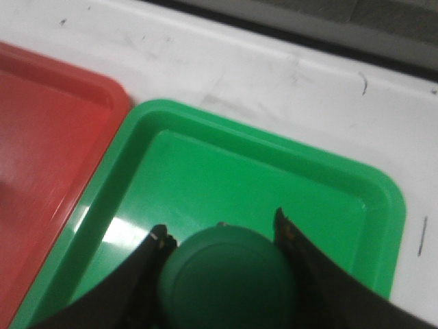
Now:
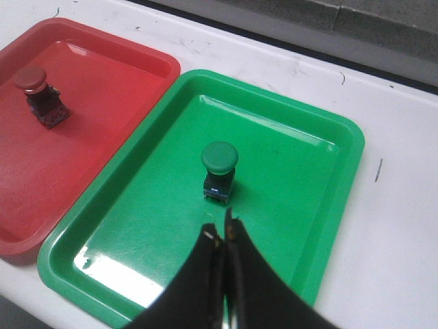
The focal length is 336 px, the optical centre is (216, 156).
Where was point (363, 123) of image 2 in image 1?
[396, 158]
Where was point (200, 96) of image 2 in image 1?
[165, 132]
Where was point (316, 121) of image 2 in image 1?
[333, 173]
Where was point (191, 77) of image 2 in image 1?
[146, 113]
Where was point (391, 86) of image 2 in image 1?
[434, 92]
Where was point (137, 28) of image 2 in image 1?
[63, 22]
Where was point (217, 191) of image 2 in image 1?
hidden
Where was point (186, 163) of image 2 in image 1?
hidden
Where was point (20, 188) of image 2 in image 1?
out of view
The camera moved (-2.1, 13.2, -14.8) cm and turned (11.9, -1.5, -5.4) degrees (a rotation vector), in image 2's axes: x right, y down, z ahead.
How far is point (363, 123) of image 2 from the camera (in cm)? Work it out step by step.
In image 1: (396, 158)
Lens distortion: small
Without the rotation = (396, 158) rotated by (-11.9, 1.5, 5.4) degrees = (409, 248)
Parallax in y = 248 - 123 = 125 px
Pixels from centre = 248 - 156 = 92 px
Depth = (focal length * move down - pixels from centre * move ahead) / parallax = (336 * 13.2 - 92 * (-14.8)) / 125 = (4435.2 - (-1361.6)) / 125 = 5796.8 / 125 = 46.4 cm
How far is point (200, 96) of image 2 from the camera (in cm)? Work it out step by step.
In image 1: (165, 132)
Lens distortion: small
Without the rotation = (165, 132) rotated by (-11.9, 1.5, 5.4) degrees = (173, 198)
Parallax in y = 198 - 96 = 102 px
Pixels from centre = 198 - 156 = 42 px
Depth = (focal length * move down - pixels from centre * move ahead) / parallax = (336 * 13.2 - 42 * (-14.8)) / 102 = (4435.2 - (-621.6)) / 102 = 5056.8 / 102 = 49.6 cm
